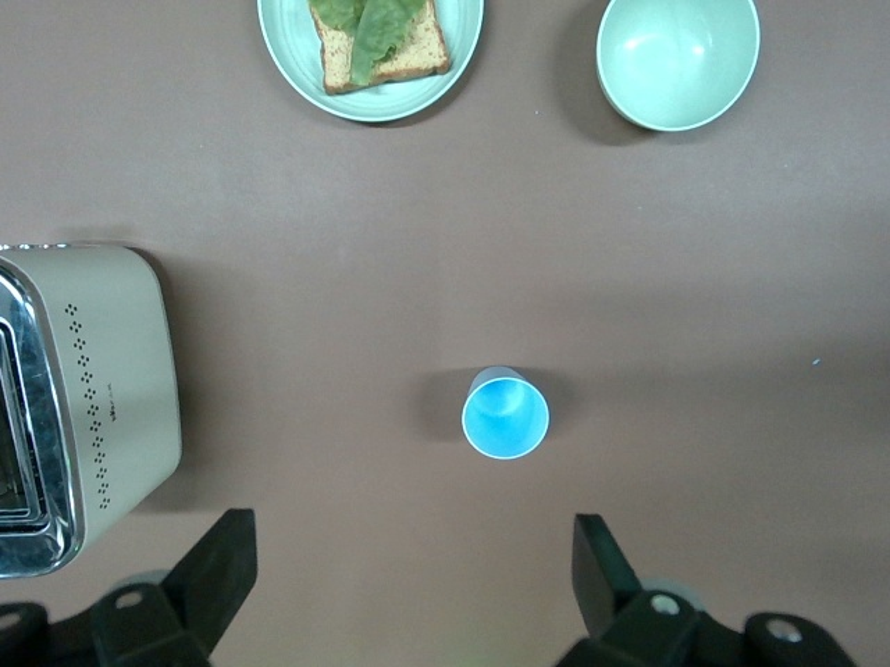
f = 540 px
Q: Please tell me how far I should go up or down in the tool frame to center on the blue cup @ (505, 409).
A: down by 4.7 cm
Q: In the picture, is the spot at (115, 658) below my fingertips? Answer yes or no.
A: yes
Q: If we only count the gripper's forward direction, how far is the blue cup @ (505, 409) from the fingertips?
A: about 40.3 cm
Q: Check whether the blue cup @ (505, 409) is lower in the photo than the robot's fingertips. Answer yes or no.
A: no
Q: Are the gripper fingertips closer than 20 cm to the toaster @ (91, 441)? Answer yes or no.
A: no
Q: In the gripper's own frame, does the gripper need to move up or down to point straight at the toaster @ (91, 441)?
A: down
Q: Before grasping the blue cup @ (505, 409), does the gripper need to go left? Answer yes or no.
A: no
